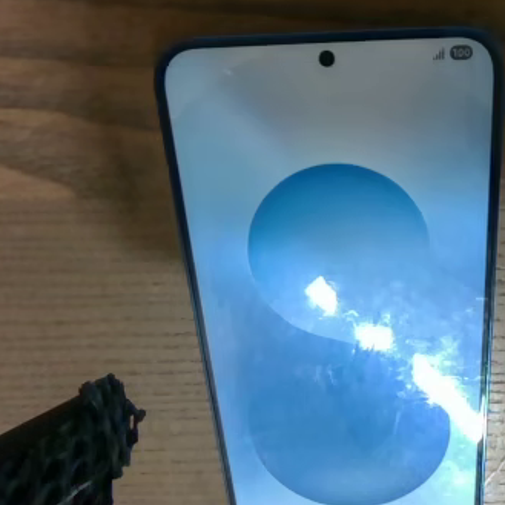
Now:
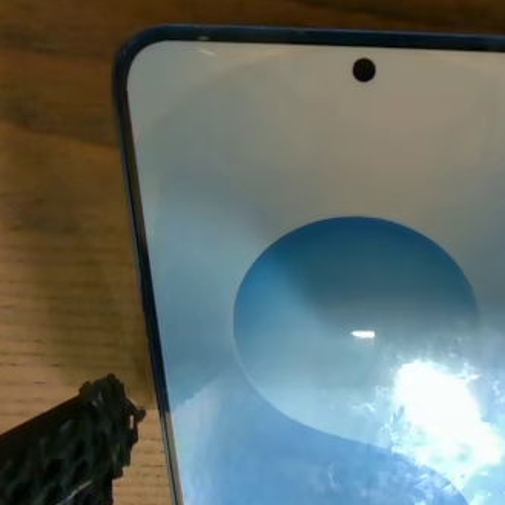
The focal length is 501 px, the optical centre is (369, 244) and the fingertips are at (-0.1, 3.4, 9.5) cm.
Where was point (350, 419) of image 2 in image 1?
[341, 325]
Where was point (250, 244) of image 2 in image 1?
[257, 190]
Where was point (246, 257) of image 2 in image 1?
[254, 200]
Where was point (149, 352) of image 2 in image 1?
[187, 282]
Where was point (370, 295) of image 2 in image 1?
[346, 223]
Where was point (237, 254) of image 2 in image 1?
[248, 198]
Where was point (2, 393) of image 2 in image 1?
[77, 331]
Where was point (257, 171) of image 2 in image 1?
[259, 136]
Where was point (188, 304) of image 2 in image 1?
[214, 238]
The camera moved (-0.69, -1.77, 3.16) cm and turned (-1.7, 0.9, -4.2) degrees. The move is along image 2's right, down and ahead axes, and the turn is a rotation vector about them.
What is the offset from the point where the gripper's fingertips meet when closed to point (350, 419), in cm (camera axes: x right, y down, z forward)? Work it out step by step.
Same point in image 1: (341, 325)
Lens distortion: small
With the camera's turn undone = (341, 325) rotated by (1.7, -0.9, 4.2) degrees = (328, 307)
Shift in y = 307 - 419 = -112 px
Pixels from centre = 307 - 244 = 63 px
Depth = (focal length * move down - pixels from centre * move ahead) / shift = (501 * (-1.77) - 63 * 3.16) / (-112) = (-886.77 - 199.08) / (-112) = -1085.85 / (-112) = 9.7 cm
Right of the camera = (x - centre x) * depth / focal length = (350 - 369) * 9.7 / 501 = -0.4 cm
Down from the camera = (y - centre y) * depth / focal length = (419 - 244) * 9.7 / 501 = 3.4 cm
From the fingertips = (right, down, depth) - fingertips = (-0.4, 3.4, 9.7) - (-0.1, 3.4, 9.5) = (-0.3, 0.0, 0.2) cm
Between the fingers? yes
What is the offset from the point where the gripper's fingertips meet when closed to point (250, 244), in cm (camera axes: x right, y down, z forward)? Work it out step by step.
Same point in image 1: (257, 190)
Lens distortion: small
With the camera's turn undone = (257, 190) rotated by (1.7, -0.9, 4.2) degrees = (253, 166)
Shift in y = 166 - 244 = -78 px
Pixels from centre = 166 - 244 = -78 px
Depth = (focal length * move down - pixels from centre * move ahead) / shift = (501 * (-1.77) - (-78) * 3.16) / (-78) = (-886.77 - (-246.48)) / (-78) = -640.29 / (-78) = 8.2 cm
Right of the camera = (x - centre x) * depth / focal length = (250 - 369) * 8.2 / 501 = -1.9 cm
Down from the camera = (y - centre y) * depth / focal length = (244 - 244) * 8.2 / 501 = 0.0 cm
From the fingertips = (right, down, depth) - fingertips = (-1.9, 0.0, 8.2) - (-0.1, 3.4, 9.5) = (-1.8, -3.4, -1.3) cm
Between the fingers? no
